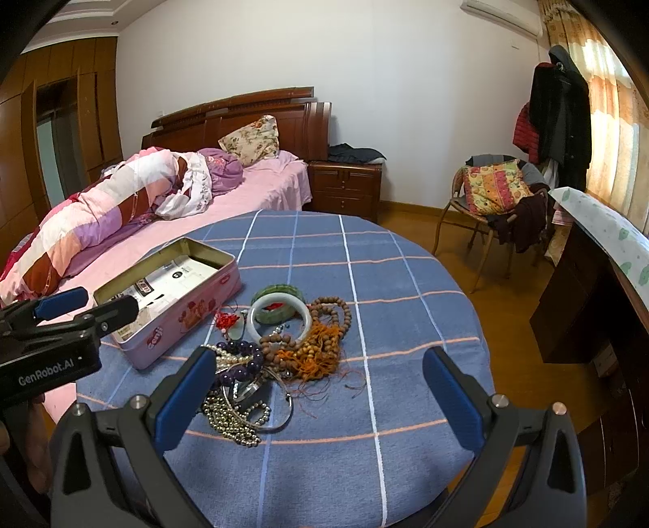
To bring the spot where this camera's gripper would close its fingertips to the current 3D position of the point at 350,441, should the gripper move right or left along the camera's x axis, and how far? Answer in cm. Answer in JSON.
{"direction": "right", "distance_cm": 2.7}

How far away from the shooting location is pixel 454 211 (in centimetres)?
194.3

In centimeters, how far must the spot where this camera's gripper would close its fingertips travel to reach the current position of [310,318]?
14.6

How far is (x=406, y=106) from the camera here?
1535 mm

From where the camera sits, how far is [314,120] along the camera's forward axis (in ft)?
5.17

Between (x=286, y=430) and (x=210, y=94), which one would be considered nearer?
(x=286, y=430)

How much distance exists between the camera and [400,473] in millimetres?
143

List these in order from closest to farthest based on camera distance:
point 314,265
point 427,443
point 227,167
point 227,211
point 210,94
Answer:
point 427,443 < point 314,265 < point 227,211 < point 227,167 < point 210,94

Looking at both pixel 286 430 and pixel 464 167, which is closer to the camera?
pixel 286 430

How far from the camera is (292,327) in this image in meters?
0.29

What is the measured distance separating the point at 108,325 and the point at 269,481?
16.0 cm

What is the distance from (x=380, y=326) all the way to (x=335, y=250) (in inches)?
6.84

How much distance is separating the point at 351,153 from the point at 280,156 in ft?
1.76

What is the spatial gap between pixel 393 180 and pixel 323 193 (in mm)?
672

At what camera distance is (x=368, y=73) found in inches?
56.40

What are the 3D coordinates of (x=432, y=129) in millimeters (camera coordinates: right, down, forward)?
(938, -1194, 1594)

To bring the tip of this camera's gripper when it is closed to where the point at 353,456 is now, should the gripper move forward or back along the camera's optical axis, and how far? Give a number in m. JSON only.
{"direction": "forward", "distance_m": 0.032}

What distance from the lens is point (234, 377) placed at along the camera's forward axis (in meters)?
0.20

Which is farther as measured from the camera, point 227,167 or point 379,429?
point 227,167

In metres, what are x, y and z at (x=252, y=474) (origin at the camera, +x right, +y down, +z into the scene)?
(-0.051, 0.157, 0.148)

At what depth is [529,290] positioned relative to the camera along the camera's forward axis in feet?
3.91

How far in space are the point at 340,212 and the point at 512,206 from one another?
47.18 inches

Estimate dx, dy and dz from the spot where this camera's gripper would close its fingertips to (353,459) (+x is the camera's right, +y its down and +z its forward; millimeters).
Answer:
(28, 109, 29)

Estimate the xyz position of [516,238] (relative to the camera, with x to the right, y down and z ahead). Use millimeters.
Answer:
(991, -196, 928)

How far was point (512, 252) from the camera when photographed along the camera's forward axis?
46.15 inches

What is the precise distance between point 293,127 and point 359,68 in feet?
2.47

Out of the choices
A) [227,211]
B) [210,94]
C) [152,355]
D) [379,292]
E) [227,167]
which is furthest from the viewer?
[210,94]
